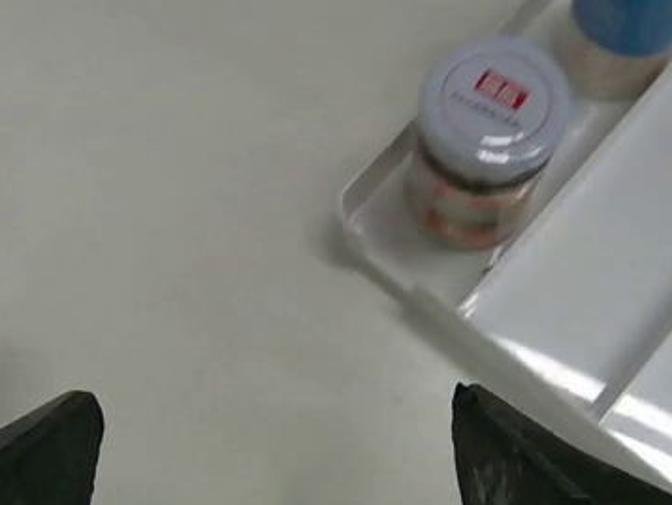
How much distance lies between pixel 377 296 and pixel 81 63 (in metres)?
0.222

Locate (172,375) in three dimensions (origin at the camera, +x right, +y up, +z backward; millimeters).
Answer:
(-83, -63, -372)

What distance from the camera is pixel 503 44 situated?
0.319 metres

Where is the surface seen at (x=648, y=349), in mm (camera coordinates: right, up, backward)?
(151, -47, -365)

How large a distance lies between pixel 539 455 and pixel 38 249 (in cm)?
35.1

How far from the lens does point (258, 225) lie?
0.399m

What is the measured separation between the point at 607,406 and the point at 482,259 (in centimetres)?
9.3

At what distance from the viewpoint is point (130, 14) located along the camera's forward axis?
447 millimetres

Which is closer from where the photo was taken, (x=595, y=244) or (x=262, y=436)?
(x=262, y=436)

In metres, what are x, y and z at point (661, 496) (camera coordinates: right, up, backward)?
(0.040, -0.030, -0.090)

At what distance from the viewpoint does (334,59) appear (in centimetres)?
43.2

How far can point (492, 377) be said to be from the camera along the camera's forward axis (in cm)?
36.6

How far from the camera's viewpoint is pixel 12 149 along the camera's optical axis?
0.418 m

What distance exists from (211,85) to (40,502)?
345 mm

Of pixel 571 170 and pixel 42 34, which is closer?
pixel 571 170

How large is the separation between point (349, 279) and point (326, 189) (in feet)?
0.172

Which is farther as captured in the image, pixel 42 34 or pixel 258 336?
pixel 42 34

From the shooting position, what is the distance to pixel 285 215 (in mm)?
400

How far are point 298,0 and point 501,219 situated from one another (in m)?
0.190

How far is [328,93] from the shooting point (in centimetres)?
42.5

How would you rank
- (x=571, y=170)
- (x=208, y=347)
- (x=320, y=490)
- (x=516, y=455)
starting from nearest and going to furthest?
1. (x=516, y=455)
2. (x=320, y=490)
3. (x=208, y=347)
4. (x=571, y=170)

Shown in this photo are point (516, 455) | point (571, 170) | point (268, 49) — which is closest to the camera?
point (516, 455)

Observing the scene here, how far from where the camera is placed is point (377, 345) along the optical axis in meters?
0.375
